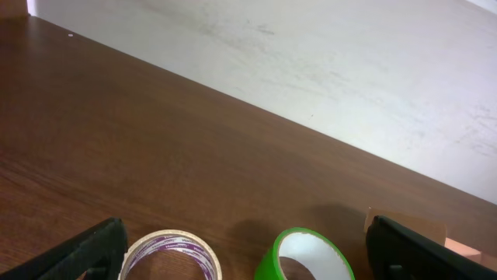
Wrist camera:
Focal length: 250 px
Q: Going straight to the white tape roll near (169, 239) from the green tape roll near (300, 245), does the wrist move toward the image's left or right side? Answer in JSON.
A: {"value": "left"}
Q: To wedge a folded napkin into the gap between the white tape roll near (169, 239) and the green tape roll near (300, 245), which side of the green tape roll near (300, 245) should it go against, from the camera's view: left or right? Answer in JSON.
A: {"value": "left"}
